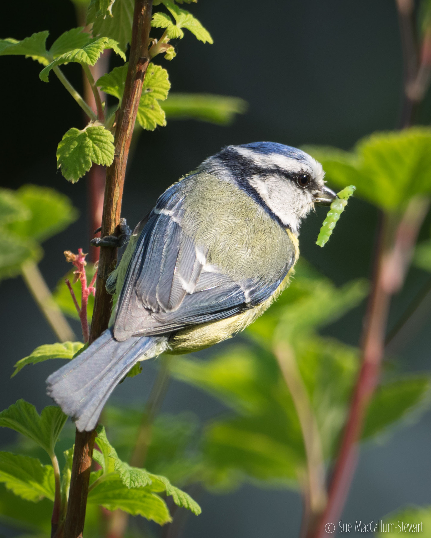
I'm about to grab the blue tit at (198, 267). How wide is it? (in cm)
roughly 4.4 centimetres

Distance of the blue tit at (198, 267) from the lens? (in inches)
roughly 9.7 inches

